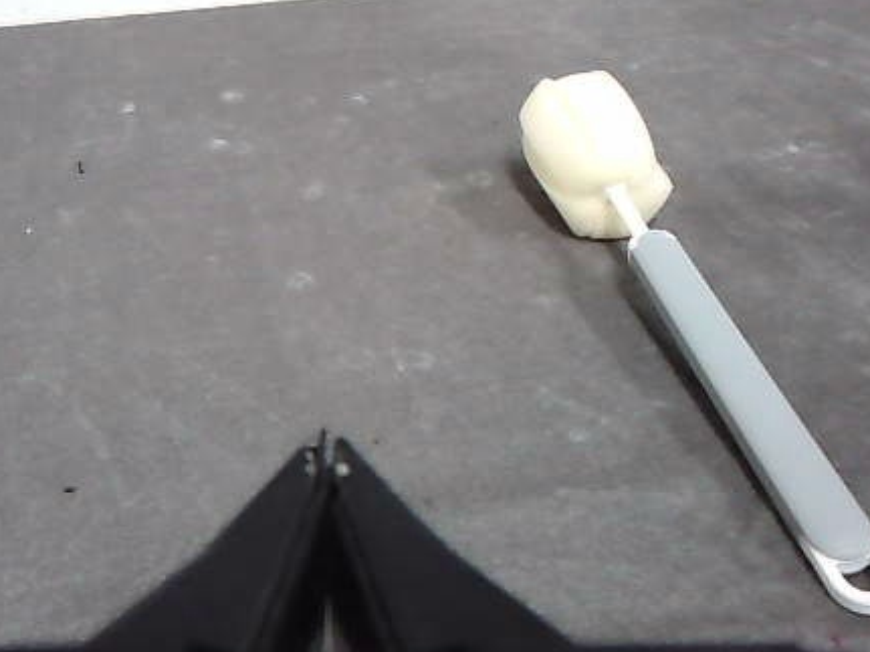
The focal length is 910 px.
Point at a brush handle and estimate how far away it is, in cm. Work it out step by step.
Position in the image: (832, 529)
Endpoints: (736, 439), (790, 406)
Span in the image = √((790 - 736)² + (439 - 406)²) = 63 px
Actual span ≈ 1.9 cm
Distance from the camera = focal length · actual span / span in the image = 910 · 1.9 / 63 = 27.4 cm
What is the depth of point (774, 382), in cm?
33.0
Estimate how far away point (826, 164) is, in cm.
47.5
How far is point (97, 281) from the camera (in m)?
0.403
